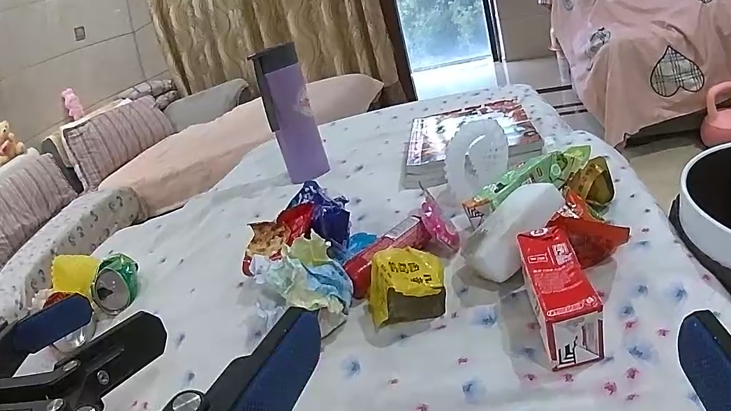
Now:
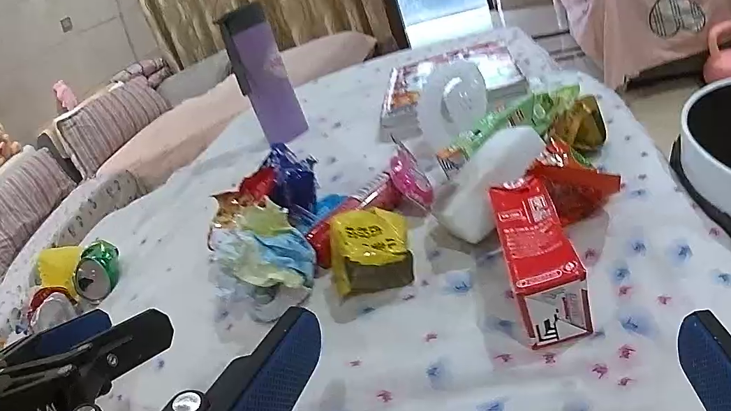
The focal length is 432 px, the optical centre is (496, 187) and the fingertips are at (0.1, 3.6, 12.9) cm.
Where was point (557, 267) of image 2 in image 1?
[579, 301]
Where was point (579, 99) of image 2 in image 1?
[591, 160]
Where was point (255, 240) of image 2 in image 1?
[303, 268]
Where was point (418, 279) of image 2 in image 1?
[448, 312]
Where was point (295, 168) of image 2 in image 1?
[331, 205]
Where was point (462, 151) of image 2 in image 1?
[489, 202]
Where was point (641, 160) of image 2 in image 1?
[645, 215]
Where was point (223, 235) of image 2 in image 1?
[267, 261]
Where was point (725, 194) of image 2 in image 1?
[717, 245]
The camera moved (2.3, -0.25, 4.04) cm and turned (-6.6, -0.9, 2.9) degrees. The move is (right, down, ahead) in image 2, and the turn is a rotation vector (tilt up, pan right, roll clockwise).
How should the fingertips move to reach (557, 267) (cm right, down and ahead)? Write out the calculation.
In image 1: (579, 301)
Lens distortion: too large to triangulate
Estimated depth ≈ 18.4 cm
Right of the camera = (x - centre x) × depth / focal length = (557 - 496) × 18.4 / 432 = 2.6 cm
Down from the camera = (y - centre y) × depth / focal length = (267 - 187) × 18.4 / 432 = 3.4 cm
From the fingertips = (right, down, depth) - fingertips = (2.6, 3.4, 18.4) - (0.1, 3.6, 12.9) = (2.5, -0.2, 5.5) cm
Between the fingers? no
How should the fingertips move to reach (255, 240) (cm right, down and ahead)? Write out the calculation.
In image 1: (303, 268)
Lens distortion: too large to triangulate
Estimated depth ≈ 23.1 cm
Right of the camera ≈ -14.7 cm
Down from the camera ≈ 3.3 cm
From the fingertips = (right, down, depth) - fingertips = (-14.7, 3.3, 23.1) - (0.1, 3.6, 12.9) = (-14.8, -0.3, 10.2) cm
Between the fingers? no
